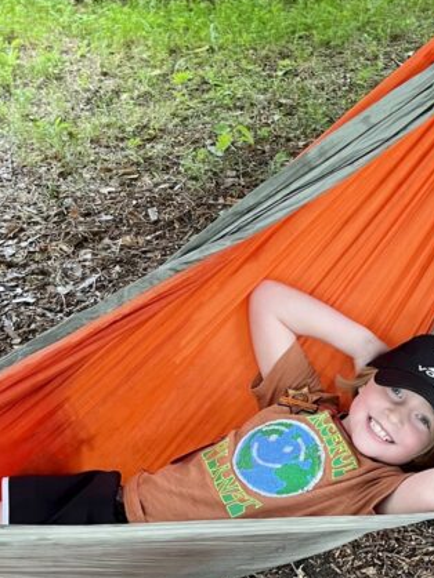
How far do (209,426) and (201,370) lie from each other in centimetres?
11

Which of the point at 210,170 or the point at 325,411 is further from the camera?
the point at 210,170

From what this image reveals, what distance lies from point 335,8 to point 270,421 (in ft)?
9.19

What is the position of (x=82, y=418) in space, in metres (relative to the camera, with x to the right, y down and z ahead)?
(-0.23, 0.22, 1.83)

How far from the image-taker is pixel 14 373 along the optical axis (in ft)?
5.53

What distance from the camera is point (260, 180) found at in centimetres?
301

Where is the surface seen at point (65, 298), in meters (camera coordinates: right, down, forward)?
(-0.37, 0.03, 2.61)

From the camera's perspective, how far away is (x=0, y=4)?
187 inches

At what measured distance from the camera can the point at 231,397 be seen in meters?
1.90

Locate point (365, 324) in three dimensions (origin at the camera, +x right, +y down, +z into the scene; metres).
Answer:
(0.27, 0.07, 1.93)

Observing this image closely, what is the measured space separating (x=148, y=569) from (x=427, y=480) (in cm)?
51

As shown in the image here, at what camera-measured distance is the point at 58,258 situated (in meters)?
2.77

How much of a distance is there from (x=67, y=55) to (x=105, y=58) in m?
0.17

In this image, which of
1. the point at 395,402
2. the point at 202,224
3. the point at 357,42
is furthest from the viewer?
the point at 357,42

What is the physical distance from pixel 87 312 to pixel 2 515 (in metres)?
0.37

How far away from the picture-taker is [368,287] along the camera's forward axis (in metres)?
1.92

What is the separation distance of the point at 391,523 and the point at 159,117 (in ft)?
7.64

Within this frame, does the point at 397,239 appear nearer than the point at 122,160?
Yes

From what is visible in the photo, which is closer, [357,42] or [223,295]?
[223,295]

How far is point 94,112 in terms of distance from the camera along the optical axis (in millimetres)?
3550

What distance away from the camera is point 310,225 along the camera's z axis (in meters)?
1.87

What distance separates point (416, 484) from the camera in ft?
5.36

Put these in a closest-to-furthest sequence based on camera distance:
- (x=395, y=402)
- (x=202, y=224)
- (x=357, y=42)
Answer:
(x=395, y=402) < (x=202, y=224) < (x=357, y=42)
